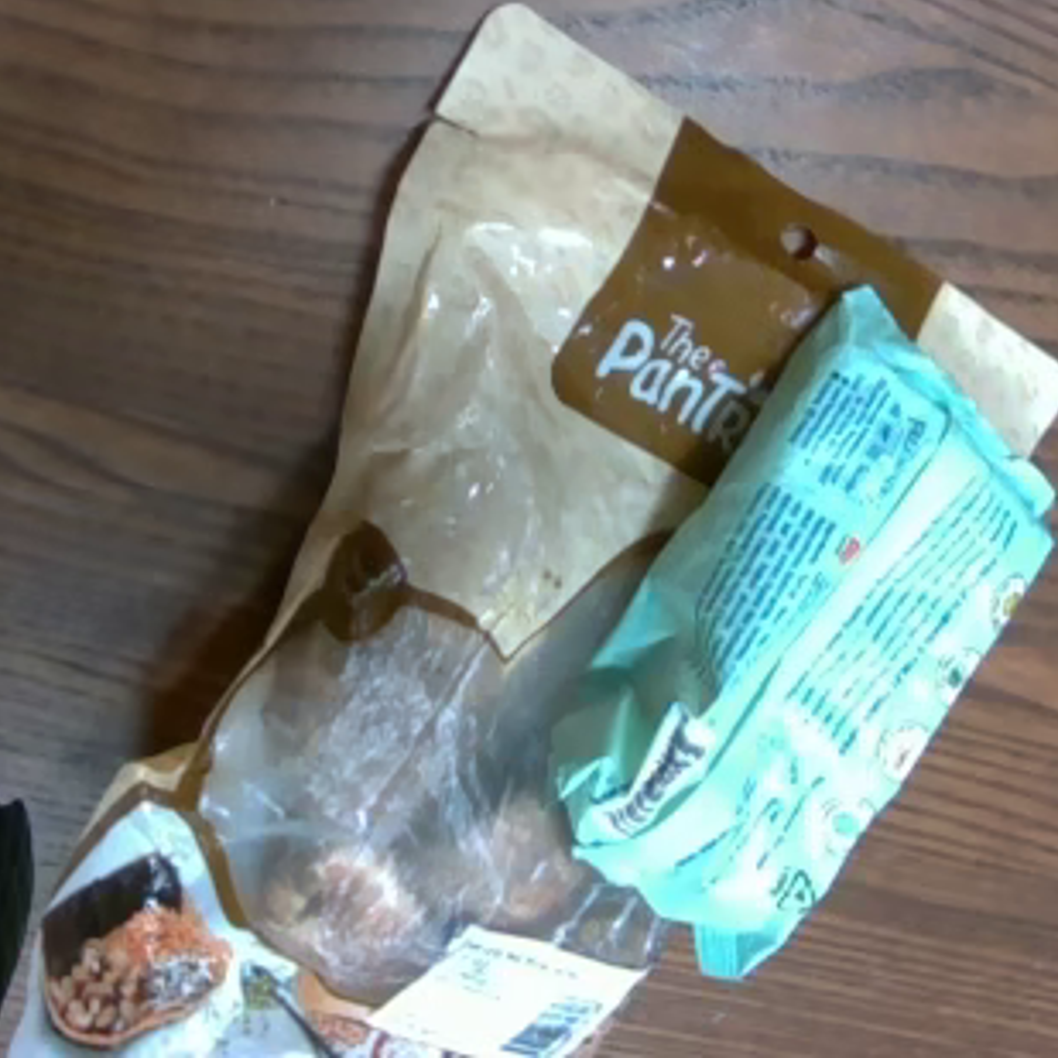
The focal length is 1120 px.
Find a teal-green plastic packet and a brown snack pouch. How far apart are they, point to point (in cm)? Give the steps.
Teal-green plastic packet: at (837, 580), depth ≈ 21.4 cm
Brown snack pouch: at (611, 268), depth ≈ 21.4 cm
Difference across the image ≈ 7.4 cm
Depth difference = 21.4 − 21.4 = 0.0 cm
Straight-line distance = √(difference across the image² + depth difference²) = √(7.4² + 0.0²) = 7.4 cm
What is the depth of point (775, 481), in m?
0.212
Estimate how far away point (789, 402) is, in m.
0.217
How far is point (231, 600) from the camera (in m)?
0.237
